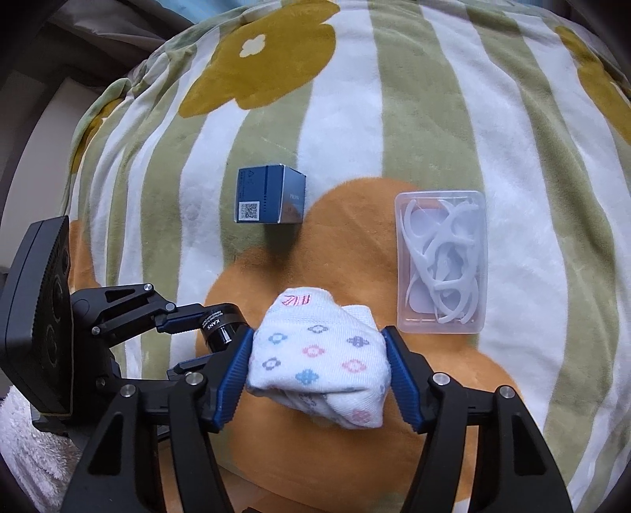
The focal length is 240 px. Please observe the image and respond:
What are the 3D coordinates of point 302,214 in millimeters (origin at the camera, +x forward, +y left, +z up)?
(171, 10, 39)

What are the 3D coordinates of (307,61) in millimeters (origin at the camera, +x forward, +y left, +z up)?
(189, 9, 224)

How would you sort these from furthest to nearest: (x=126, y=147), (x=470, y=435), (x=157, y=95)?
(x=157, y=95), (x=126, y=147), (x=470, y=435)

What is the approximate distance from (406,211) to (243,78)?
0.26 meters

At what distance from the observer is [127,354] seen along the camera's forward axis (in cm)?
26.8

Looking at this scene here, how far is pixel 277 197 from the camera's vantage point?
0.462 ft

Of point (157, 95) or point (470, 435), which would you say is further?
point (157, 95)

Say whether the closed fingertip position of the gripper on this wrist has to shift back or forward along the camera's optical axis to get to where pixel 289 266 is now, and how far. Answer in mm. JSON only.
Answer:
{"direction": "forward", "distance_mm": 52}

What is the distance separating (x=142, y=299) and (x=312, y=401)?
0.15 metres

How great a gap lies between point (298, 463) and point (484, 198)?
0.773ft

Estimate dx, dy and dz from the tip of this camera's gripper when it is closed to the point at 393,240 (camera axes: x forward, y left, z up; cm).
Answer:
(1.9, -4.8, 5.5)

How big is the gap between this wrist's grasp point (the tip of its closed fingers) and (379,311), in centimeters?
4.7

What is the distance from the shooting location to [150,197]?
23.2 centimetres

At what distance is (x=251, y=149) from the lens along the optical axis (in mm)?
191

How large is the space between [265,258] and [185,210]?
115 mm

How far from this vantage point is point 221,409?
2.64 inches

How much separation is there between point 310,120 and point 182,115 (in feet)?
0.68

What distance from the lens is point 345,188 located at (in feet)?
0.52

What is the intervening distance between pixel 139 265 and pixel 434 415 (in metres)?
0.33

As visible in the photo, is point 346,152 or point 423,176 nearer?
point 423,176

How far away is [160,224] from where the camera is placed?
0.23 m

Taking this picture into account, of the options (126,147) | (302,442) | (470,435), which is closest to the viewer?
(470,435)

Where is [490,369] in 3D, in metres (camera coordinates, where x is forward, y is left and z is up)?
(0.112, -0.108, -0.062)

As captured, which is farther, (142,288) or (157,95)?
(157,95)

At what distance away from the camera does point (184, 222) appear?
8.86 inches

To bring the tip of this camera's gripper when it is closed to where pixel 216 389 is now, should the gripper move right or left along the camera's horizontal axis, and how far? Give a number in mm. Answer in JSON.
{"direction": "left", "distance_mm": 36}

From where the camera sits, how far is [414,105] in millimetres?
148
